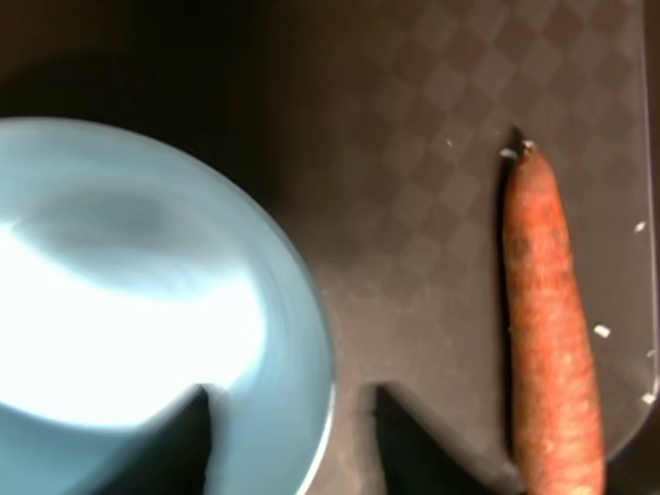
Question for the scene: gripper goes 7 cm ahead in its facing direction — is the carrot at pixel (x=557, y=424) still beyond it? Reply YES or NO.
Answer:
NO.
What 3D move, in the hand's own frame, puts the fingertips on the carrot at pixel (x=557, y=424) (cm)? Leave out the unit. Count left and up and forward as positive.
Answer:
(-8.9, -4.3, 3.4)
